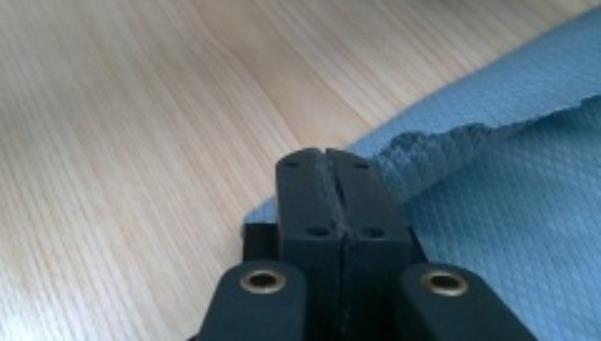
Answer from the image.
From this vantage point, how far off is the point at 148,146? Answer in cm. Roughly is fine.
Somewhere near 17 centimeters.

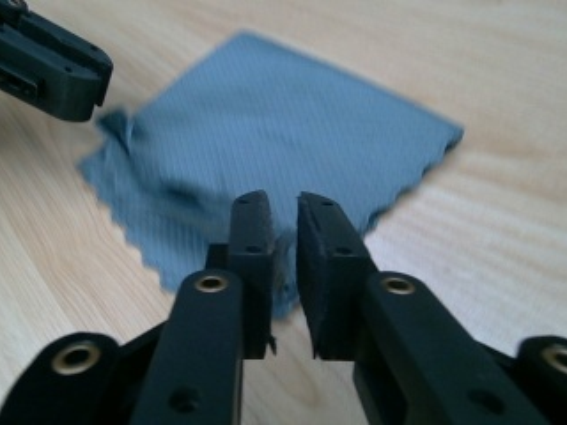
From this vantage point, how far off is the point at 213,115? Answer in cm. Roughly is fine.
Somewhere near 19 centimeters.

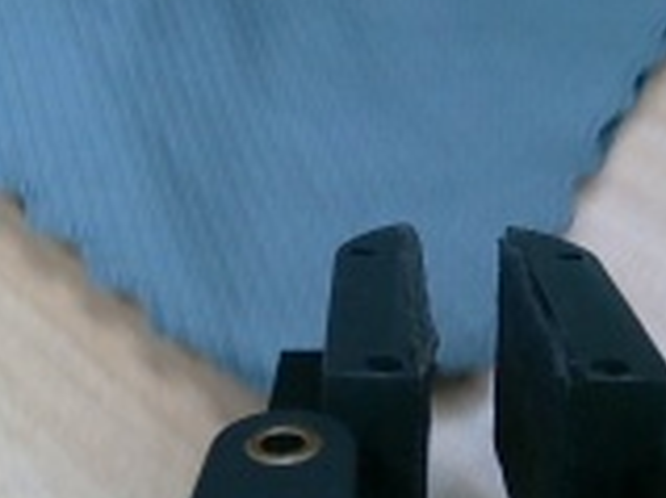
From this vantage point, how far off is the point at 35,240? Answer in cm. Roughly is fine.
Somewhere near 15 centimeters.

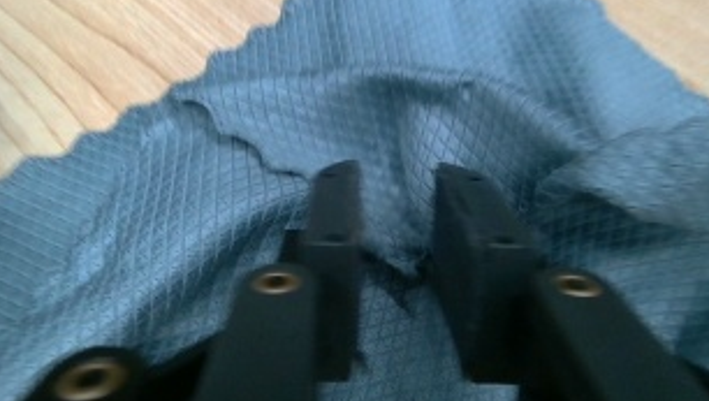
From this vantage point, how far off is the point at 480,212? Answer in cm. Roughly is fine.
Somewhere near 8 centimeters.

